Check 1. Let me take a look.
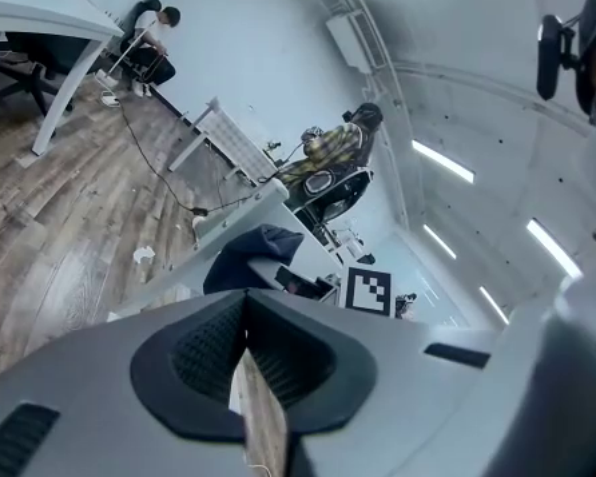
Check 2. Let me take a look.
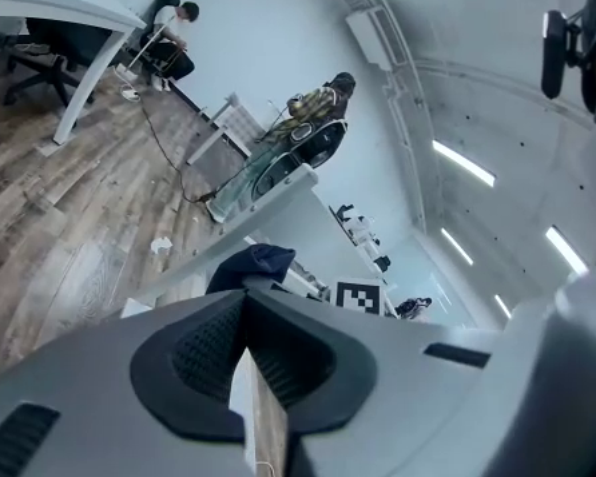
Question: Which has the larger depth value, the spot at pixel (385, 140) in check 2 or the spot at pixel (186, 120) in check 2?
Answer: the spot at pixel (385, 140) in check 2

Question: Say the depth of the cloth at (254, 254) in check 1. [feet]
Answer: about 0.8 feet

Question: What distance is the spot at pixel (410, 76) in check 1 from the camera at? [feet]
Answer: about 8.9 feet

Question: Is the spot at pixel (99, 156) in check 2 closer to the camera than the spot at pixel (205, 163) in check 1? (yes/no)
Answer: yes

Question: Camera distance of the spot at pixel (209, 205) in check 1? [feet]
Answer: about 5.9 feet

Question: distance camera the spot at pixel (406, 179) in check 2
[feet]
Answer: about 16.4 feet

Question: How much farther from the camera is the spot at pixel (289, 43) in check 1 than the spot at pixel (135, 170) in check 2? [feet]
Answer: 4.3 feet

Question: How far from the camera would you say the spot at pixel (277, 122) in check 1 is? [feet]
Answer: about 10.1 feet

